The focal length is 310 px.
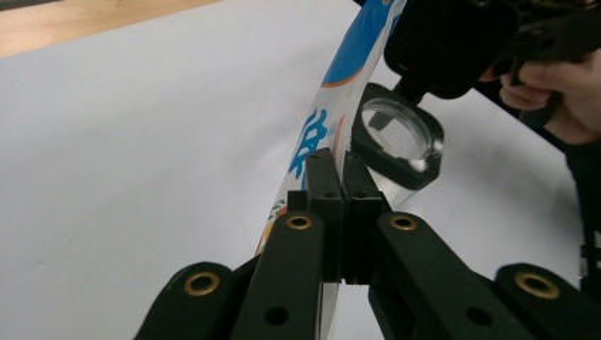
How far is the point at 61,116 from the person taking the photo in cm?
22.6

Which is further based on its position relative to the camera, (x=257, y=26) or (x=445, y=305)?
(x=257, y=26)

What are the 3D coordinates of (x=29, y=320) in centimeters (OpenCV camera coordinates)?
(-14.0, 7.8, 15.8)

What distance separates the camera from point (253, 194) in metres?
0.243

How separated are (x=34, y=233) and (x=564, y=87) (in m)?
0.393

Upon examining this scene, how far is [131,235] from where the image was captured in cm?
19.7

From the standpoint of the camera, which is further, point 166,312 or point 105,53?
point 105,53

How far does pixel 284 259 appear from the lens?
6.2 centimetres

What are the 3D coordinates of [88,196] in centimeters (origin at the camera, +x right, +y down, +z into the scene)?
(-14.0, 1.7, 20.2)

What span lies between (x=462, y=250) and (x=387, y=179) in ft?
0.453

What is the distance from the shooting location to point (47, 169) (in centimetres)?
20.2

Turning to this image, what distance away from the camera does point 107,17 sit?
1.067 feet

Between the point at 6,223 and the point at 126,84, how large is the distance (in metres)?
0.136

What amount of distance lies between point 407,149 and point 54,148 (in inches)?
9.79

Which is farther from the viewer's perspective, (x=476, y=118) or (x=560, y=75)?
(x=476, y=118)

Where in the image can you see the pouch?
[338,121]

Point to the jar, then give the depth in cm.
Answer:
(399,133), 23.2 cm

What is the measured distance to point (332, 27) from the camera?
1.417ft

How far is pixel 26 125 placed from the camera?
0.702 ft
